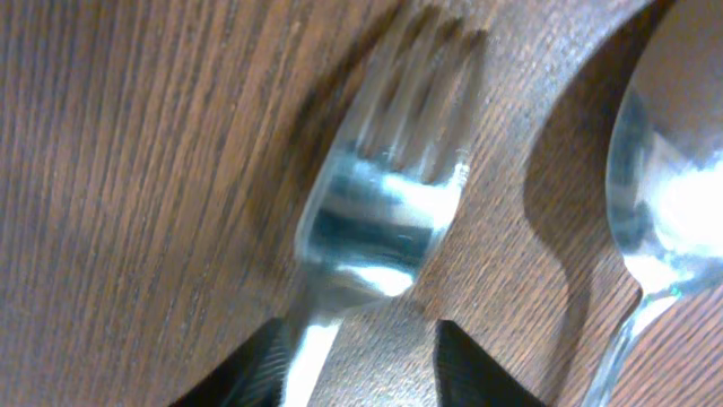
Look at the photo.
- camera range to point (247, 235): 9 cm
- depth at point (177, 207): 9 cm
- farther from lens, point (124, 286) or point (497, 16): Point (124, 286)
